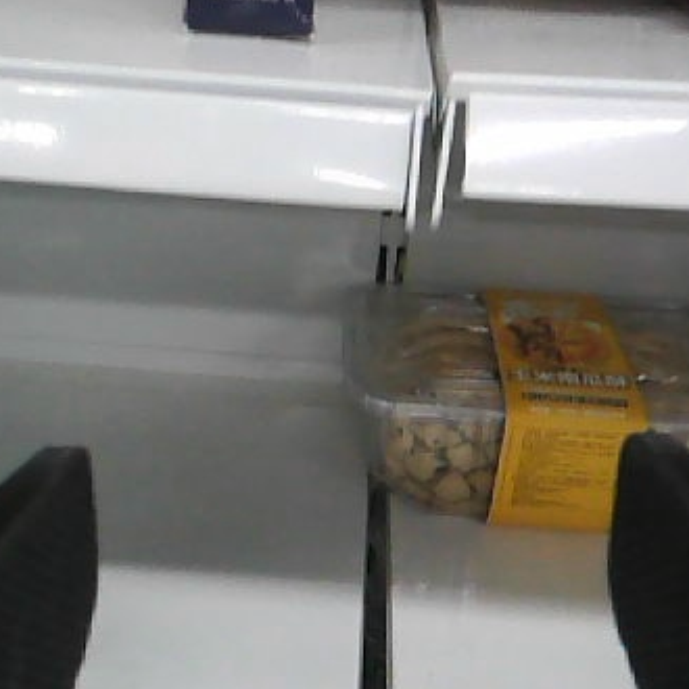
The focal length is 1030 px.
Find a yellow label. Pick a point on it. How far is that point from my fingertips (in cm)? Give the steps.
Where the fingertips would meet: pixel (352, 512), depth ≈ 12.0 cm
Yellow label: pixel (543, 410), depth ≈ 53.4 cm
Ahead = object depth - fingertip depth = 53.4 - 12.0 = 41.4 cm
Right of the fingertips ≈ 9.9 cm
Down from the fingertips ≈ 5.0 cm
Total distance = √(ahead² + right² + down²) = √(41.4² + 9.9² + 5.0²) = 42.9 cm
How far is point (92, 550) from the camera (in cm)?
11.4
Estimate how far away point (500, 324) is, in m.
0.617
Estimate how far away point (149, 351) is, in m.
0.712
